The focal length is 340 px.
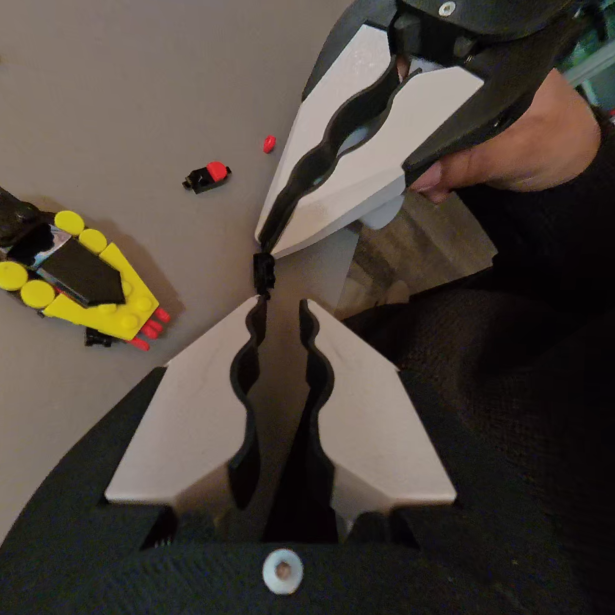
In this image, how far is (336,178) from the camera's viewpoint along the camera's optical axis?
0.488ft

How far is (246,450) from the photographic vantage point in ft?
0.226

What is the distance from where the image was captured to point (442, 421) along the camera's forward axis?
0.261 feet

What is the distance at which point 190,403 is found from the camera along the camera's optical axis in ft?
0.264

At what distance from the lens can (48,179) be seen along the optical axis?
12.4 cm

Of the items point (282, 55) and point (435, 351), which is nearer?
point (435, 351)

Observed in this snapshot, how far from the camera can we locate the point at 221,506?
2.56 inches

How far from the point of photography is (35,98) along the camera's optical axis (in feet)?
0.424

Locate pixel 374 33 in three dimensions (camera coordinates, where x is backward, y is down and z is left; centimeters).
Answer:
(-16.1, -11.5, -2.7)

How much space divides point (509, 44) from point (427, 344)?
130mm

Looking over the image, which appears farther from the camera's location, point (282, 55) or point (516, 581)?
point (282, 55)

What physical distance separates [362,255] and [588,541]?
4.255 feet

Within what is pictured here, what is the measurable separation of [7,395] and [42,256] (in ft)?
0.146

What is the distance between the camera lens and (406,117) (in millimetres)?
146

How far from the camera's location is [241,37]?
0.697ft

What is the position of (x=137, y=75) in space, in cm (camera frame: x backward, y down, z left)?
(-16.1, -10.3, 7.8)

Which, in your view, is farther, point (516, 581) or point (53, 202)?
point (53, 202)

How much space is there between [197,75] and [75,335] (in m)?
0.146

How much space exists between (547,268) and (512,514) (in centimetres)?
28.5

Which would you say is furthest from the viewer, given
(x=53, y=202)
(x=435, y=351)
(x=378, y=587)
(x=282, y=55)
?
(x=282, y=55)

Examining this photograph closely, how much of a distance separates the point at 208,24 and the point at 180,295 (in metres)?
0.156

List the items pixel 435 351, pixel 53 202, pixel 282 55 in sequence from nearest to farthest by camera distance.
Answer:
pixel 53 202 < pixel 435 351 < pixel 282 55

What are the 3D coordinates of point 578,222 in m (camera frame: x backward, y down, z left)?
(-0.264, -0.057, -0.192)
